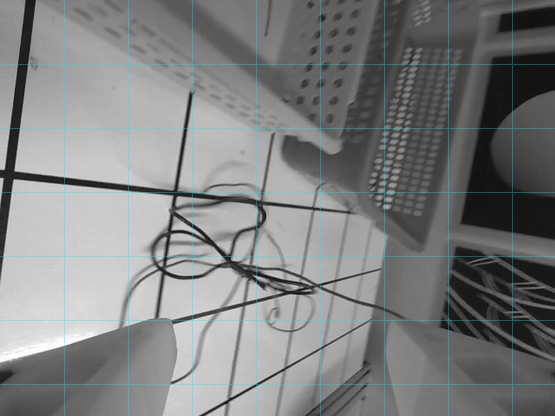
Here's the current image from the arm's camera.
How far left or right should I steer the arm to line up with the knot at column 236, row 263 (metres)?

0.038 m left or so.

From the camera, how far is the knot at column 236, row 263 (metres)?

I'd estimate 0.313 m.

